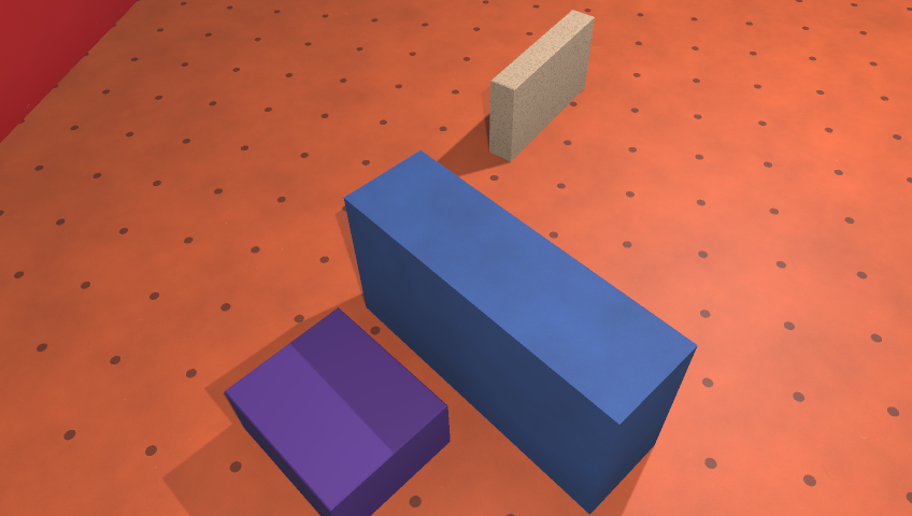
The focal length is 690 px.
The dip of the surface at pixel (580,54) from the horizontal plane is 90 deg.
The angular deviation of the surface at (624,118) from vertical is 90 deg.
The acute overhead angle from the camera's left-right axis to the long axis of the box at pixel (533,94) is 54 deg.
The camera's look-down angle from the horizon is 49 deg.
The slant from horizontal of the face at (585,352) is 0 deg.
